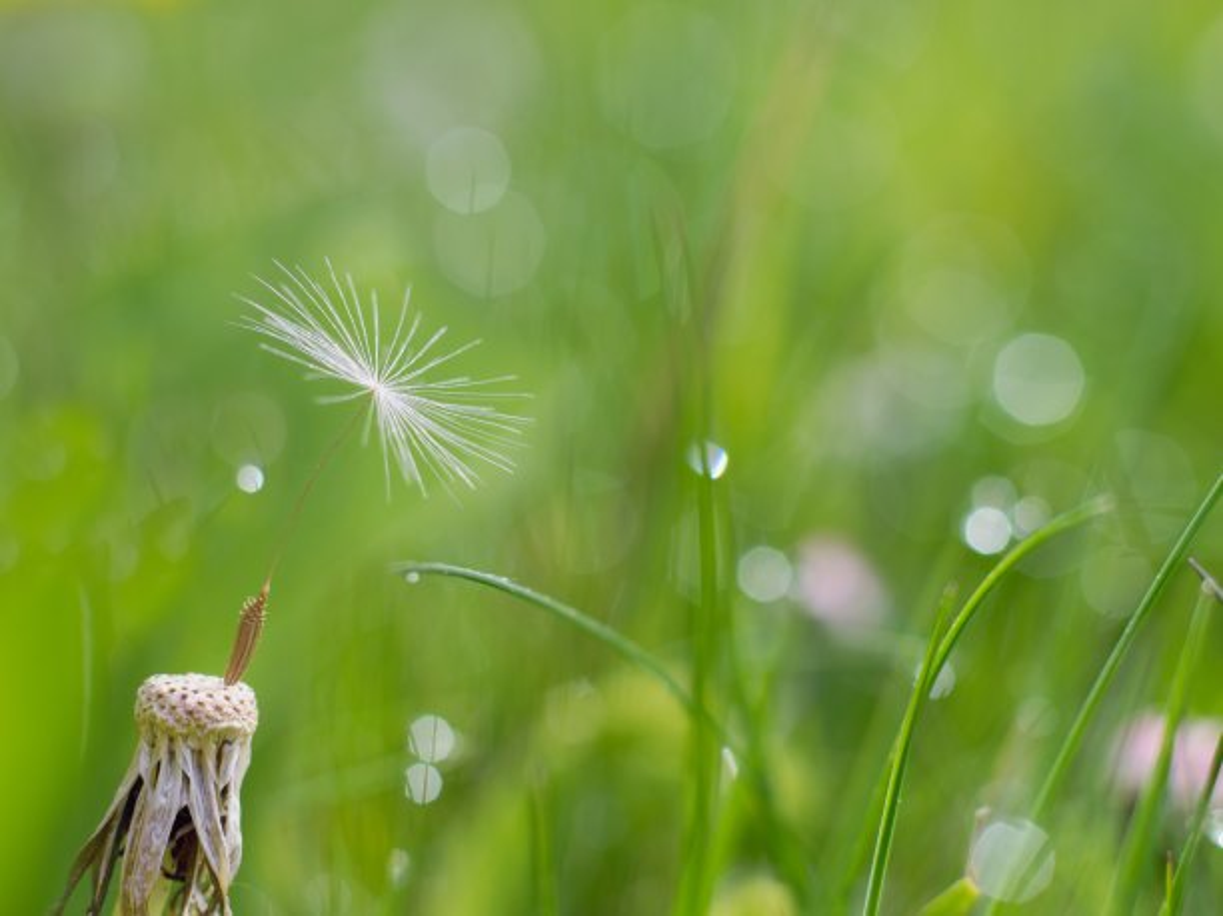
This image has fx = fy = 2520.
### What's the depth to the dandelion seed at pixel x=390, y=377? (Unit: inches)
4

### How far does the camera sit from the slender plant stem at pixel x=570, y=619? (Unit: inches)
4

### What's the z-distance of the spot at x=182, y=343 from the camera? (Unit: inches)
6

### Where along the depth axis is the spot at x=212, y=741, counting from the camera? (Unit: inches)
4

